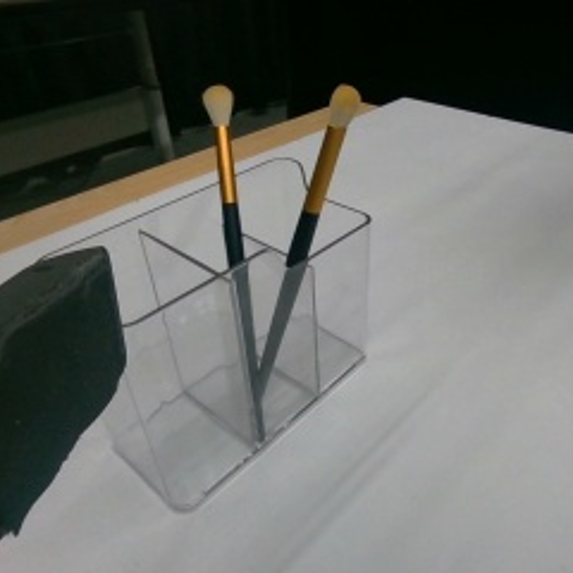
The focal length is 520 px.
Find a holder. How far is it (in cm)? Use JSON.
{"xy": [194, 416], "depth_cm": 19.5}
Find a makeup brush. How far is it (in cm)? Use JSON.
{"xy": [347, 101], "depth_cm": 18.2}
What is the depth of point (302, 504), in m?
0.22
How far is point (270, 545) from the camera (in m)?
0.20
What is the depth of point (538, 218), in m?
0.42
